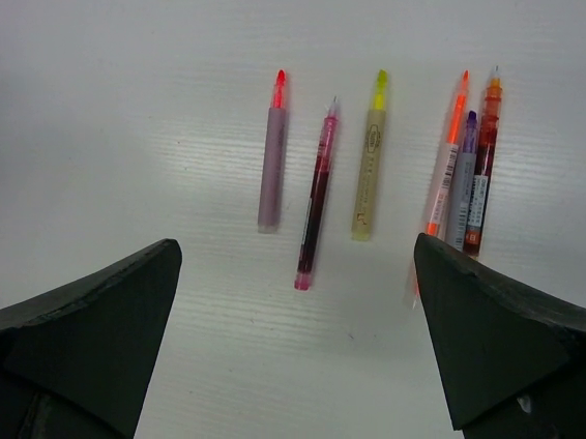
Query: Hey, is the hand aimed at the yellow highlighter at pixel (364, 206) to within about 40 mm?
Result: no
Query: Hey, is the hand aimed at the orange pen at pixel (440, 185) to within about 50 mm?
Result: no
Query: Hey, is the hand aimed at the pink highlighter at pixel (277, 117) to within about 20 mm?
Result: no
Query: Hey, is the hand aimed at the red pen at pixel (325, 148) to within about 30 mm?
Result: no
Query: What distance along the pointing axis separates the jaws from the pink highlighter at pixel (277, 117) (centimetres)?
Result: 12.5 cm
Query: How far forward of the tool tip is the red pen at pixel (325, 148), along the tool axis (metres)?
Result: 0.104 m
